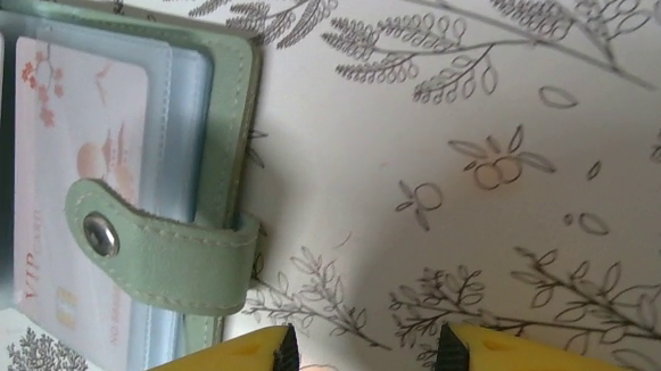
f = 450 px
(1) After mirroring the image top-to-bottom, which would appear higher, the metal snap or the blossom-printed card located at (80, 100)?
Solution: The metal snap
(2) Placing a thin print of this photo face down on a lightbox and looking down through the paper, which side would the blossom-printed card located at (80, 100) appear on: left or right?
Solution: Right
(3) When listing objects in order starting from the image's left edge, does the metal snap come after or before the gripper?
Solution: Before
